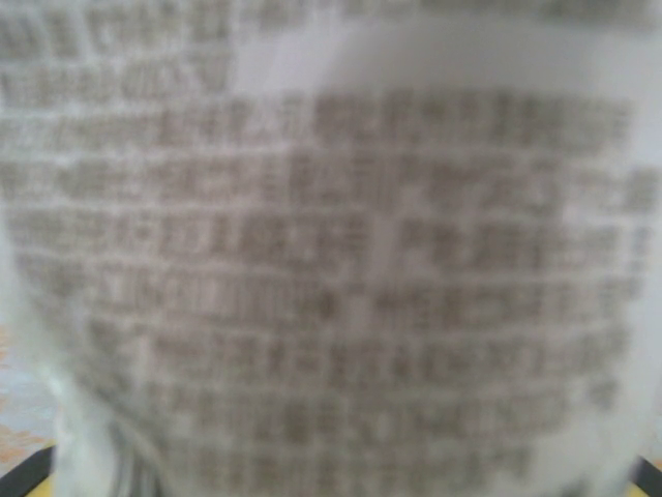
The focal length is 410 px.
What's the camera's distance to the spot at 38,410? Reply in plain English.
Roughly 33.4 centimetres from the viewpoint.
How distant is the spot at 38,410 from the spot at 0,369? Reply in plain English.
It comes to 5.6 centimetres.
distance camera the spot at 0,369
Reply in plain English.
I'd estimate 30.0 centimetres.
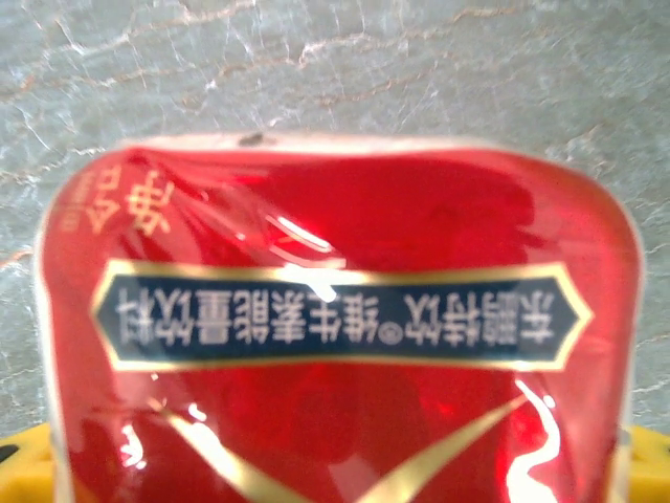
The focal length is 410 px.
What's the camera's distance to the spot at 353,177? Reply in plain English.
Roughly 20.1 centimetres from the viewpoint.
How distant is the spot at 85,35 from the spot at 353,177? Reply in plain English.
It comes to 16.0 centimetres.
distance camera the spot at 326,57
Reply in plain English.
I'd estimate 20.8 centimetres.
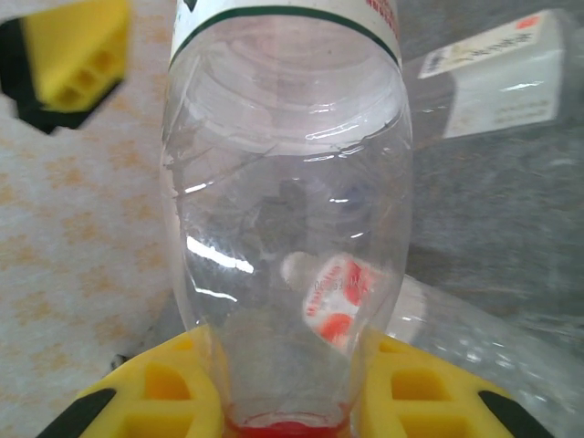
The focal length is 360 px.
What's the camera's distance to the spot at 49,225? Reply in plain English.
Roughly 55.9 centimetres from the viewpoint.
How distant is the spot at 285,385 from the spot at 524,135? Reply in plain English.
It comes to 26.2 centimetres.
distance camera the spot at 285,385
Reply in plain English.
I'd estimate 6.5 centimetres.
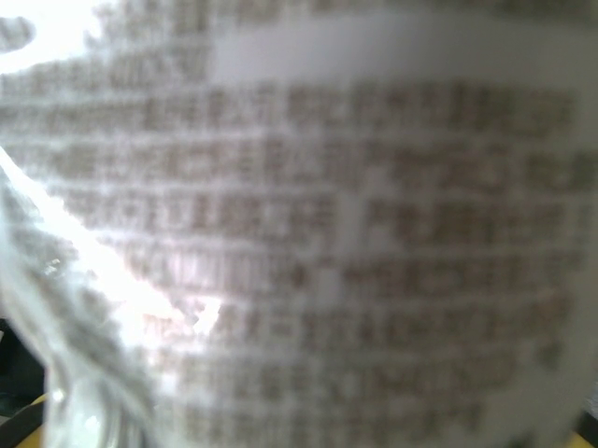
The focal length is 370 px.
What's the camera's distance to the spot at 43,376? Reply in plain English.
Roughly 32.0 centimetres from the viewpoint.
